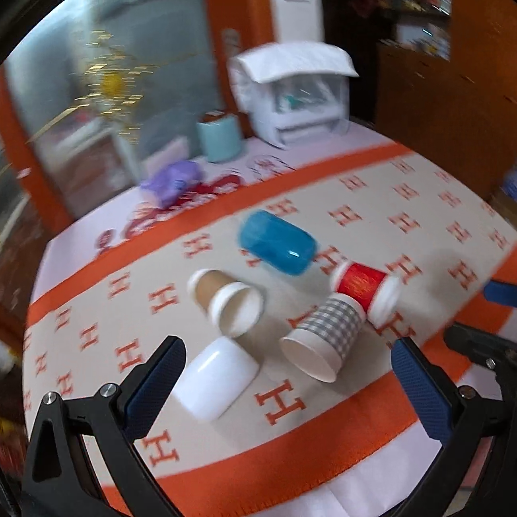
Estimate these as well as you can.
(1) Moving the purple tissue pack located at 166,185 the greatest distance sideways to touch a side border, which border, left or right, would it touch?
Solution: Right.
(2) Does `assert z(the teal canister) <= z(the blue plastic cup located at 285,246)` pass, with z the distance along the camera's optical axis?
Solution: No.
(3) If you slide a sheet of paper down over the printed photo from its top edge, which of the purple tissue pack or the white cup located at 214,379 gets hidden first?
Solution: The purple tissue pack.
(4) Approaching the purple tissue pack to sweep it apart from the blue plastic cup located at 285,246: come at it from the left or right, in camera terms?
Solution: Right.
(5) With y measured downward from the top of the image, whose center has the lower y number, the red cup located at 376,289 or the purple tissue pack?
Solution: The purple tissue pack.
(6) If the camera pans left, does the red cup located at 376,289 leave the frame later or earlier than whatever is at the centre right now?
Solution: Earlier.
